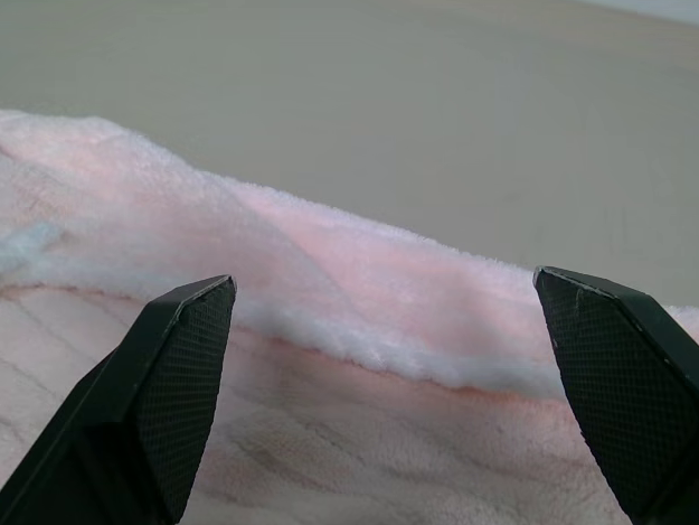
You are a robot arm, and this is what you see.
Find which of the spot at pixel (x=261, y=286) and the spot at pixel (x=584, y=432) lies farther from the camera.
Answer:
spot at pixel (x=261, y=286)
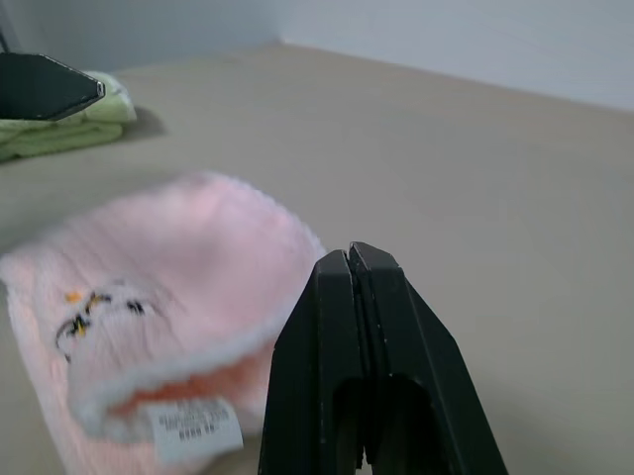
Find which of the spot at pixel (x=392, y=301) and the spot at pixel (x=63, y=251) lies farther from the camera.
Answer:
spot at pixel (x=63, y=251)
